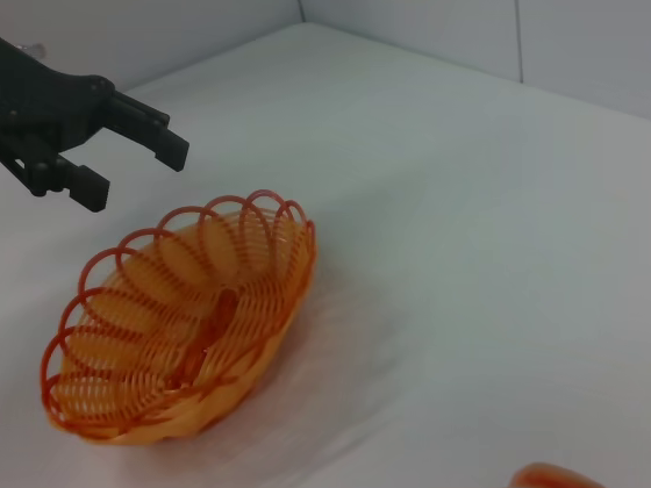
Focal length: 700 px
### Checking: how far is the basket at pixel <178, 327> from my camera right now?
407 millimetres

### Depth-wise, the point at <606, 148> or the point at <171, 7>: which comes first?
the point at <606, 148>

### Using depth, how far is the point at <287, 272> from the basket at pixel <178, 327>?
71 millimetres

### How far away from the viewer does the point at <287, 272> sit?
400 millimetres

